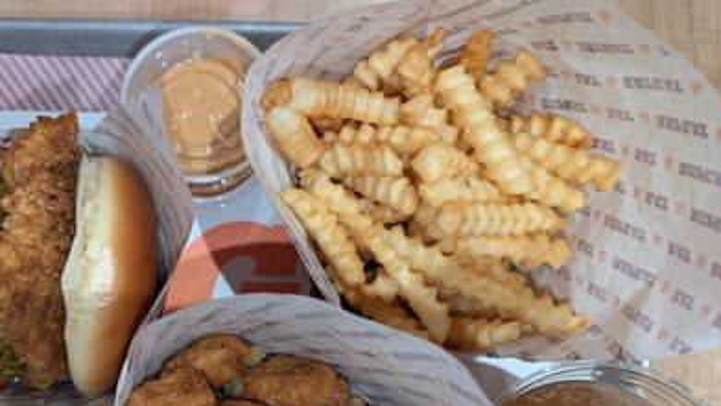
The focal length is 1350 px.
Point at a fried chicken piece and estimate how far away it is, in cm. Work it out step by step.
Position in the image: (32, 250)
Endpoints: (21, 379), (43, 120)
Apparent span = sqrt((43 - 21)^2 + (379 - 120)^2) = 260 px
Real span: about 10.4 cm
Distance = focal length * real span / apparent span = 1350 * 10.4 / 260 = 54.0 cm
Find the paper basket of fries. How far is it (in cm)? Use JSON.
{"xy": [506, 176], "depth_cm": 52.9}
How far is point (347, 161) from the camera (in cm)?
53.1
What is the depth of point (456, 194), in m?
0.523
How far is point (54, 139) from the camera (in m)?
0.537
